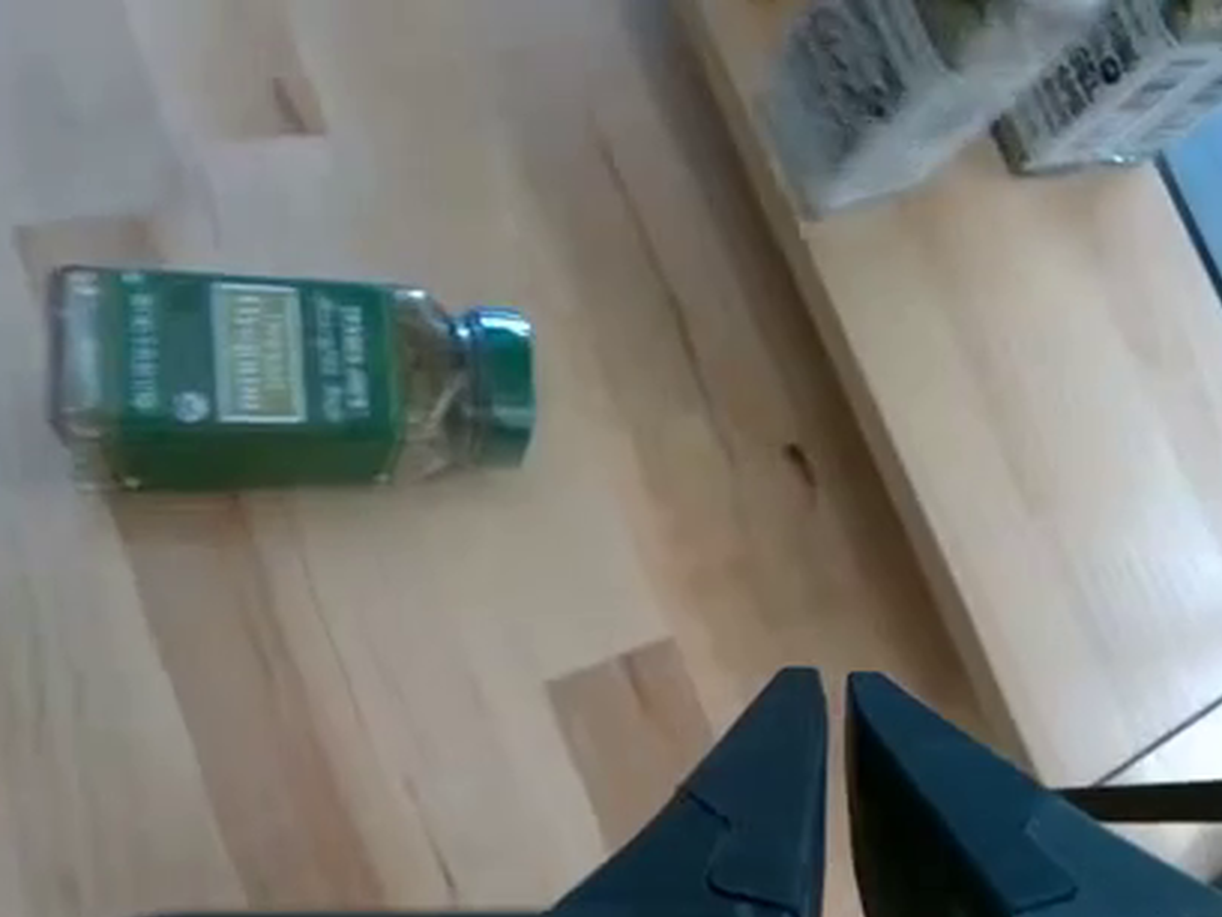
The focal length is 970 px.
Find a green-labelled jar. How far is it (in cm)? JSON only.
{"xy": [238, 385], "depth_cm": 22.2}
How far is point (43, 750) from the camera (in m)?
0.22
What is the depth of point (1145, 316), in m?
0.38
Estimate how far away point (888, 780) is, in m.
0.08
